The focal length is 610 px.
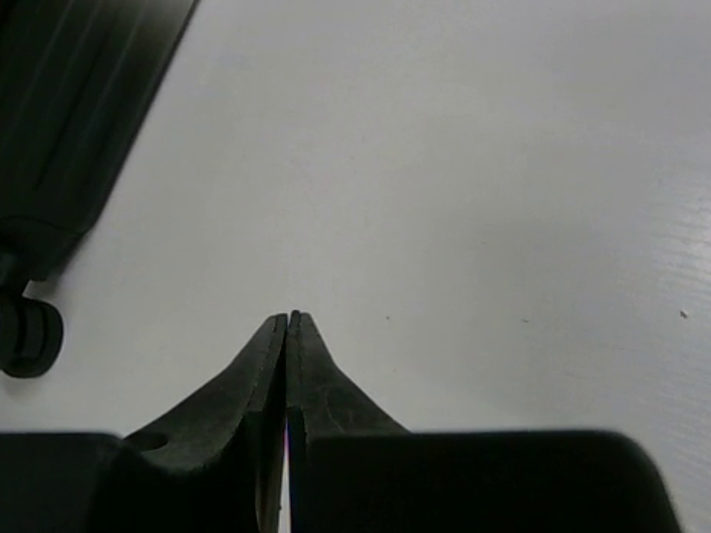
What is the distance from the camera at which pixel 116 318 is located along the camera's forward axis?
0.369m

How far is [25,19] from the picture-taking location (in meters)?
0.309

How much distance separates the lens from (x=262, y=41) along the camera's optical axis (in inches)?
14.51

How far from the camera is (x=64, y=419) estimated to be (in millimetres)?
369

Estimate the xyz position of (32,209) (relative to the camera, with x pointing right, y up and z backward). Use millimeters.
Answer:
(-201, 35, -361)

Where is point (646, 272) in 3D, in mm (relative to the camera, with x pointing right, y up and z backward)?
(111, -2, -239)

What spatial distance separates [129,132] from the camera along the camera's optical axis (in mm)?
393

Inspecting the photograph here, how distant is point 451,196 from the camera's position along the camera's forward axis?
28.4cm

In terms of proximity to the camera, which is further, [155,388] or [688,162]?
[155,388]

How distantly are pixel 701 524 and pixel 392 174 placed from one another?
0.187 m

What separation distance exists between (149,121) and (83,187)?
0.063m

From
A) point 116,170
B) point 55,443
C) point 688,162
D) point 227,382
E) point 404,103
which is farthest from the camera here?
point 116,170

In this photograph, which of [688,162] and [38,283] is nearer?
[688,162]

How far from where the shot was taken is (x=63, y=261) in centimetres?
40.9

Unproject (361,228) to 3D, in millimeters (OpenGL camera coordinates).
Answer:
(3, 19, -303)

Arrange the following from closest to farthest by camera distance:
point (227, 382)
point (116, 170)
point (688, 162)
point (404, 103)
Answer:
point (227, 382) → point (688, 162) → point (404, 103) → point (116, 170)

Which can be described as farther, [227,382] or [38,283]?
[38,283]

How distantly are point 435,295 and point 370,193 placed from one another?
2.53 inches

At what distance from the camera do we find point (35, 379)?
393mm

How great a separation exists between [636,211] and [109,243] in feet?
1.021

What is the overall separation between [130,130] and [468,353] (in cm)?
27.2

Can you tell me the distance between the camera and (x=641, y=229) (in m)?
0.243

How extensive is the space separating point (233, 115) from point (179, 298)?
0.382ft
